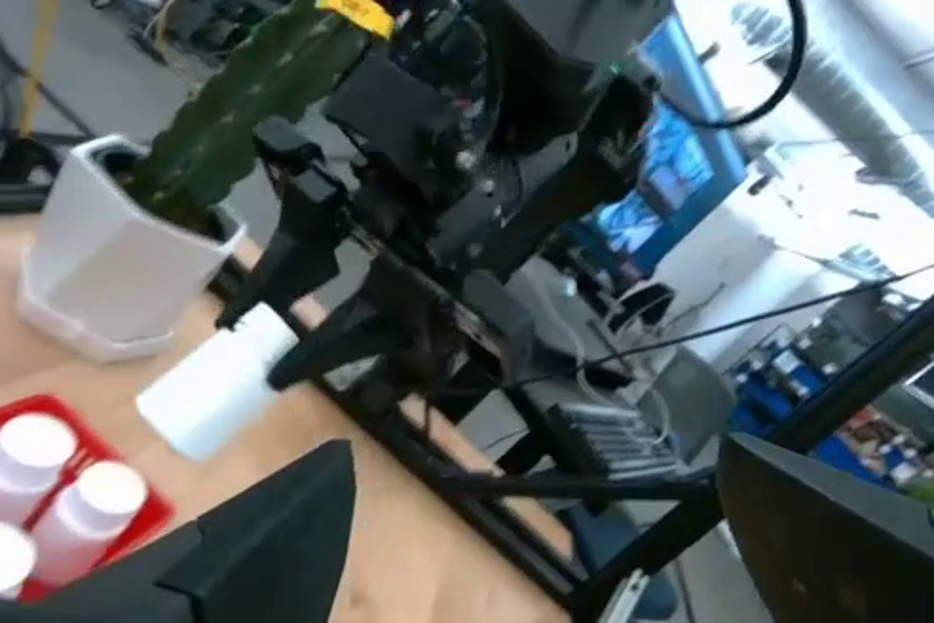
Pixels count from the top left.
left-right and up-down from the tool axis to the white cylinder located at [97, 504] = 22 cm left; 14 cm down.
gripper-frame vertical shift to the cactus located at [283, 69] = 9 cm up.
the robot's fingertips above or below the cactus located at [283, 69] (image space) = Below.
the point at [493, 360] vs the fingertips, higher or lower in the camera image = Higher.
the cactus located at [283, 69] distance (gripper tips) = 43 cm.
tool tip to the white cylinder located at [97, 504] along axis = 19 cm.
